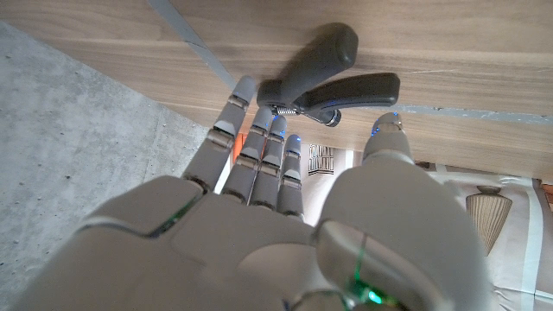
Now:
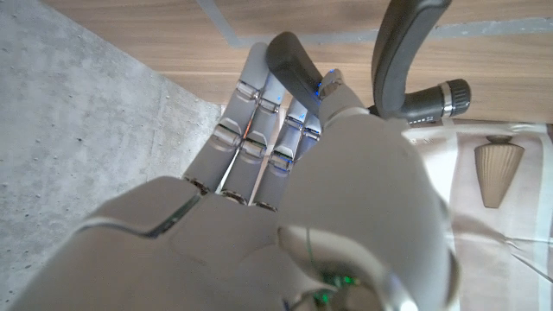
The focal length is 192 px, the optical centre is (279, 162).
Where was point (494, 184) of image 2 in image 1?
[484, 233]
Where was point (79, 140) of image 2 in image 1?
[68, 177]
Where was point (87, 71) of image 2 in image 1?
[82, 106]
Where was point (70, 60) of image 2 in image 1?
[64, 97]
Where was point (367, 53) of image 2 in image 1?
[373, 116]
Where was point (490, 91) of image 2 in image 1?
[483, 152]
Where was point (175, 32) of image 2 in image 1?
[179, 78]
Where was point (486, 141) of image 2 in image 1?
[477, 190]
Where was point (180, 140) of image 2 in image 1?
[174, 167]
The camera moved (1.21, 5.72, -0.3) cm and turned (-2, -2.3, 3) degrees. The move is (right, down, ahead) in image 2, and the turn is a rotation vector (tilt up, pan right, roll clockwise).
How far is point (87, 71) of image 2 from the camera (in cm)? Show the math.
Match in image 1: (82, 106)
Lens distortion: small, but non-square pixels can throw off triangulation
Estimated depth ≈ 29.0 cm
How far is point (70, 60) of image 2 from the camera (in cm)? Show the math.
Match in image 1: (64, 97)
Lens distortion: small, but non-square pixels can throw off triangulation
Estimated depth ≈ 27.1 cm
